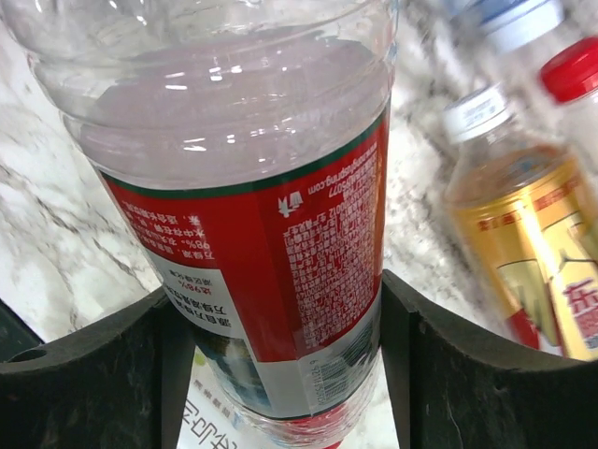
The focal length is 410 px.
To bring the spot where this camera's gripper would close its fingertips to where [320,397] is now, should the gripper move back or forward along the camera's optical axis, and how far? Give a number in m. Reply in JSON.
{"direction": "back", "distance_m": 0.032}

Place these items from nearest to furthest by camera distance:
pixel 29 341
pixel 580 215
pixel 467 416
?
pixel 467 416 < pixel 580 215 < pixel 29 341

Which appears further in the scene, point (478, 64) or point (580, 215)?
point (478, 64)

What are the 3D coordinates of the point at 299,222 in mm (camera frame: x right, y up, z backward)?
(0, 0, -76)

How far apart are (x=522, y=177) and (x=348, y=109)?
0.14m

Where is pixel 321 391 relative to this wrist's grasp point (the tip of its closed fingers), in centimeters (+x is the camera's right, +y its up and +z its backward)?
(1.1, -2.8, 3.4)

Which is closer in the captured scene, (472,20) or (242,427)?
(472,20)

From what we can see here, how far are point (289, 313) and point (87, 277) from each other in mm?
212

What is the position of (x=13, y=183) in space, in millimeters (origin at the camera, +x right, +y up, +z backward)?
(-172, 24, -243)

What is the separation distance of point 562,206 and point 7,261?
31.3cm

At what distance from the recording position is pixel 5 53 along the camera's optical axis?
0.745 feet

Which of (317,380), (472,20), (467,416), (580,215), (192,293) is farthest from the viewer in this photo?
(472,20)

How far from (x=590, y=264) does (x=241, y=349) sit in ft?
0.57

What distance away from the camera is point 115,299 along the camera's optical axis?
0.854 feet

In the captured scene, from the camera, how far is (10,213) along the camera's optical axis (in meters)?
0.25

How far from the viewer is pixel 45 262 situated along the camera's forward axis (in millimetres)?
255

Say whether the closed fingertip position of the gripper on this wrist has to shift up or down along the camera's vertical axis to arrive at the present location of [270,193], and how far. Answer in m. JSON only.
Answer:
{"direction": "up", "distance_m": 0.025}

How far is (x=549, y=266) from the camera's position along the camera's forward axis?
0.612 ft

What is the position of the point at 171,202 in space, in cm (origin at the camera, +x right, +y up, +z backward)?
(-2.2, 0.4, -7.2)

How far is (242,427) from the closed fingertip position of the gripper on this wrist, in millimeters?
185

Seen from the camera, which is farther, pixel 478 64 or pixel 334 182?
pixel 478 64

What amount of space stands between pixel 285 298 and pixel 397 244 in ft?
0.58

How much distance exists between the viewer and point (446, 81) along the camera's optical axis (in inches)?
9.04

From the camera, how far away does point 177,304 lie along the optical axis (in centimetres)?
10.0

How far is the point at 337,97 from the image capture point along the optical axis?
7.0cm

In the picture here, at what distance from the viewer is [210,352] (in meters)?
0.11

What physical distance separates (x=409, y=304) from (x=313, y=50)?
2.71 inches
